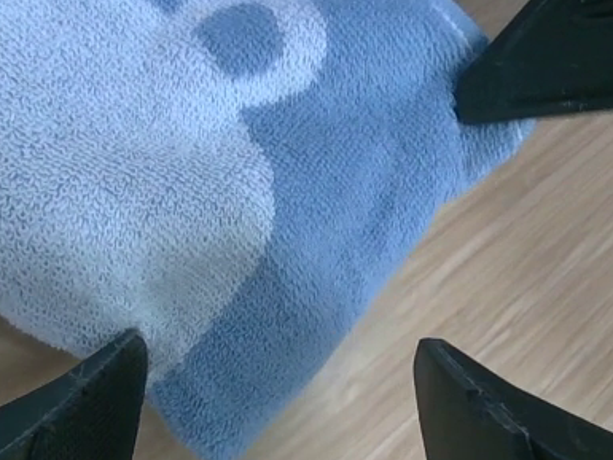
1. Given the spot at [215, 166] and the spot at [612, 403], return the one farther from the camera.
the spot at [612, 403]
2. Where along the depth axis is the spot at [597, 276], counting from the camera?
approx. 9.3 in
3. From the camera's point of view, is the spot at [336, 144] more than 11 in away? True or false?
false
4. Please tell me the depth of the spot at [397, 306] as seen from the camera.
approx. 7.6 in
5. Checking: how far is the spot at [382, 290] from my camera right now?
approx. 7.5 in
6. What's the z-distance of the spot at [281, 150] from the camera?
approx. 6.2 in
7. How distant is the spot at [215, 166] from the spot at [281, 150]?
approx. 0.7 in
